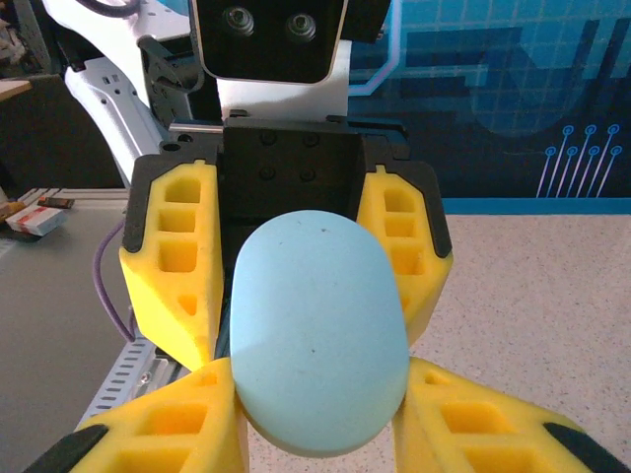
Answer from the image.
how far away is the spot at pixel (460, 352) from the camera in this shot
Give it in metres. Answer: I'd estimate 0.469 metres.
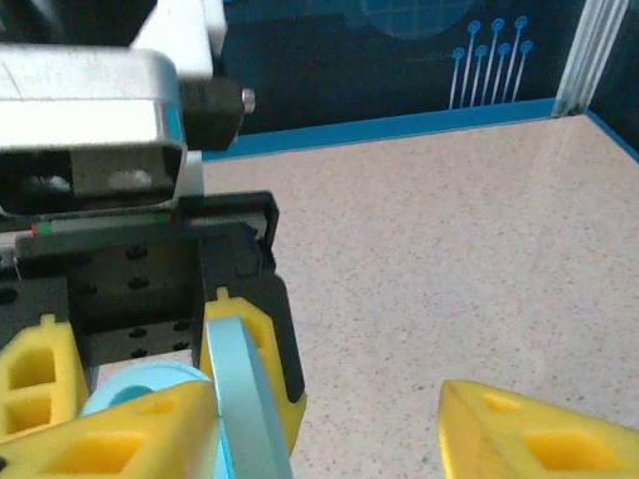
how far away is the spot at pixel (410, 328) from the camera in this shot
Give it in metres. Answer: I'd estimate 0.502 metres.
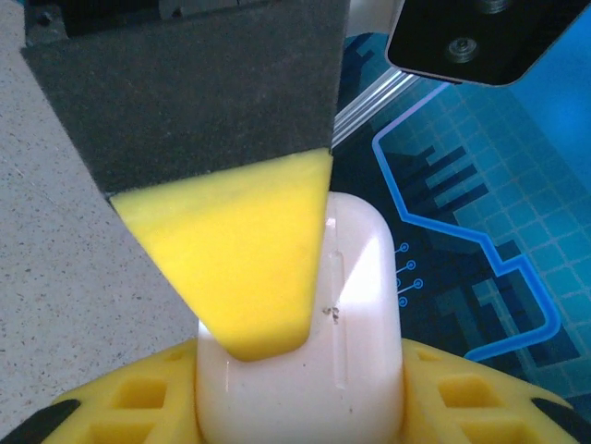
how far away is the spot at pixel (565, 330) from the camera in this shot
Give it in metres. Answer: I'd estimate 0.472 metres.
